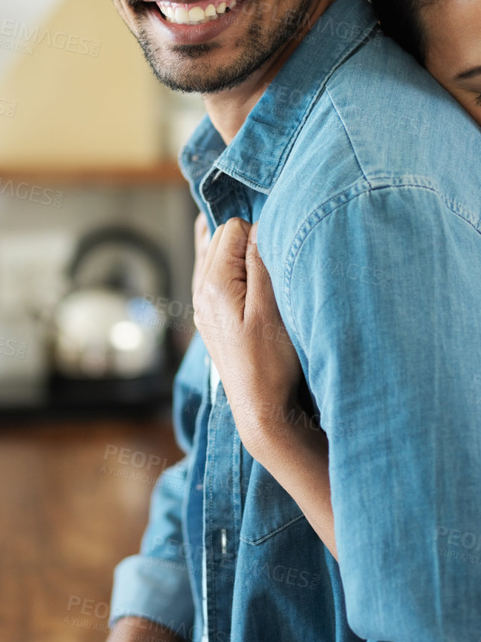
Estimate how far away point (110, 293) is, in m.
2.301
